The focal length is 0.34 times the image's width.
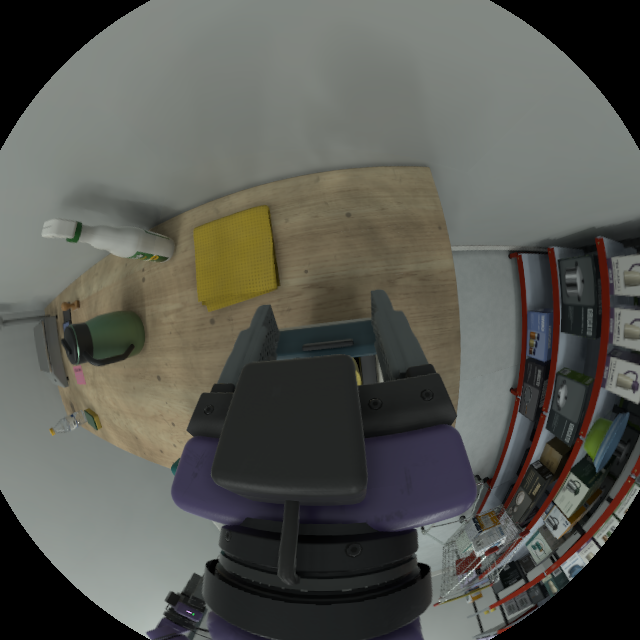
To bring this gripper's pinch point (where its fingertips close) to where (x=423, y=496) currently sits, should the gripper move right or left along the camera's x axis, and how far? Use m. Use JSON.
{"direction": "right", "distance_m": 0.024}

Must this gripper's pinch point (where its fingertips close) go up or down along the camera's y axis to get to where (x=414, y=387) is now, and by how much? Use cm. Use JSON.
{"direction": "down", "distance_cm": 2.8}

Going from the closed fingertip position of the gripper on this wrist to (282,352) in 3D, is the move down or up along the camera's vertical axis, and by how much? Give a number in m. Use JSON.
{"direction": "down", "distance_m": 0.032}

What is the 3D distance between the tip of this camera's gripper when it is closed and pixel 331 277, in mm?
193

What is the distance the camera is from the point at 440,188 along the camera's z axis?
393 mm

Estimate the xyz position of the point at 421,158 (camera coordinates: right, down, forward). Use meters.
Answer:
(0.179, -0.285, 0.282)

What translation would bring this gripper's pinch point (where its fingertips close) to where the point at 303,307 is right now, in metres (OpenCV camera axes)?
(-0.028, -0.015, 0.191)

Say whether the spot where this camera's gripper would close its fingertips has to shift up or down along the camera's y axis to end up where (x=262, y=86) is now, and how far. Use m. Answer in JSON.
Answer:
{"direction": "up", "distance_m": 0.235}

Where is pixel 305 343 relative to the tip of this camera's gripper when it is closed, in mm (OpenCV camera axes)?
(-14, 25, 24)

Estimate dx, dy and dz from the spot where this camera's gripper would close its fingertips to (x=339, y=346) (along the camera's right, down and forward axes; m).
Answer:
(0.013, 0.025, 0.006)

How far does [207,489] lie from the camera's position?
45 mm

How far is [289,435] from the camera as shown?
3.9 centimetres

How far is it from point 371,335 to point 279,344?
7.9 centimetres

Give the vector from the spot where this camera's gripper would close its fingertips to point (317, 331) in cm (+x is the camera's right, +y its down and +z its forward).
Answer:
(-0.4, 1.5, 3.3)

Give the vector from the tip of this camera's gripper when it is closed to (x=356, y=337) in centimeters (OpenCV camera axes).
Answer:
(2.8, 1.9, 2.0)

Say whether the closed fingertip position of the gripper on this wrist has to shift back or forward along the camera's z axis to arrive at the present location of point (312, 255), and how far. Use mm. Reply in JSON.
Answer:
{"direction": "forward", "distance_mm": 181}

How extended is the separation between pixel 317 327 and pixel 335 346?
3.6cm

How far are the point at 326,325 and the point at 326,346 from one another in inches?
1.38

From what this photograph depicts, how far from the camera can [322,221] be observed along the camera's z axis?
33.2cm

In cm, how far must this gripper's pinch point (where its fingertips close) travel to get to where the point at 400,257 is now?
23.2
